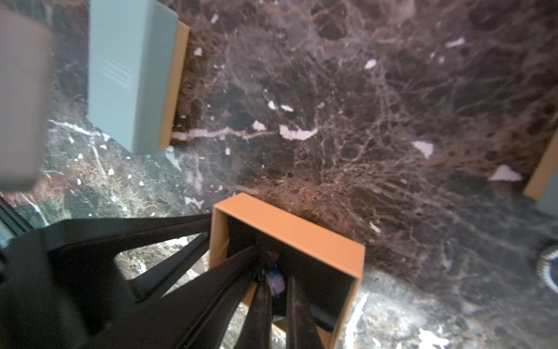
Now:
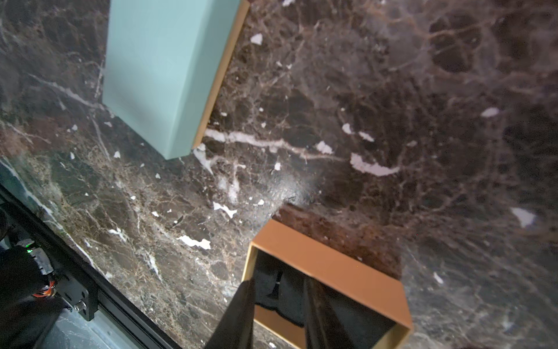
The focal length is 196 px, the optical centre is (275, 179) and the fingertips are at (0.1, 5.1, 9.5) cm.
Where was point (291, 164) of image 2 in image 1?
[237, 147]
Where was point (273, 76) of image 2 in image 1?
[212, 77]
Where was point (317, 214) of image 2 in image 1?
[265, 188]
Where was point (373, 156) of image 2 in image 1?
[296, 123]
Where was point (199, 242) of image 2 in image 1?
[178, 240]
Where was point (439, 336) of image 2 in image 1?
[393, 293]
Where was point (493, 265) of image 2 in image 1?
[416, 202]
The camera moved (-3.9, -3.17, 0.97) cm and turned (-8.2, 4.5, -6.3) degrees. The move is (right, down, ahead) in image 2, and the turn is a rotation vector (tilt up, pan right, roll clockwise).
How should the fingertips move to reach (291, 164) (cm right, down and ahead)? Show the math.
Same point in image 1: (237, 147)
Lens distortion: small
Without the rotation = (237, 147) rotated by (8.2, -4.5, 6.3) degrees = (225, 111)
Disparity in x = 225 - 291 = -66 px
Pixels from centre = 225 - 275 = -50 px
Depth = (focal length * move right - pixels from centre * move ahead) / disparity = (196 * (-3.9) - (-50) * 0.97) / (-66) = (-764.4 - (-48.5)) / (-66) = -715.9 / (-66) = 10.8 cm
Right of the camera ≈ 0.8 cm
Down from the camera ≈ -0.7 cm
Offset = (right, down, depth) - fingertips = (0.8, -0.7, 10.8) - (0.1, 5.1, 9.5) = (0.7, -5.8, 1.3) cm
Would closing now pinch that exact spot? no
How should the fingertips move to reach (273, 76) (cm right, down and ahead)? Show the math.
Same point in image 1: (212, 77)
Lens distortion: small
Without the rotation = (212, 77) rotated by (8.2, -4.5, 6.3) degrees = (202, 26)
Disparity in x = 202 - 273 = -71 px
Pixels from centre = 202 - 275 = -73 px
Depth = (focal length * move right - pixels from centre * move ahead) / disparity = (196 * (-3.9) - (-73) * 0.97) / (-71) = (-764.4 - (-70.81)) / (-71) = -693.59 / (-71) = 9.8 cm
Right of the camera ≈ -0.1 cm
Down from the camera ≈ -4.8 cm
Offset = (right, down, depth) - fingertips = (-0.1, -4.8, 9.8) - (0.1, 5.1, 9.5) = (-0.2, -9.9, 0.3) cm
Would closing now pinch that exact spot? no
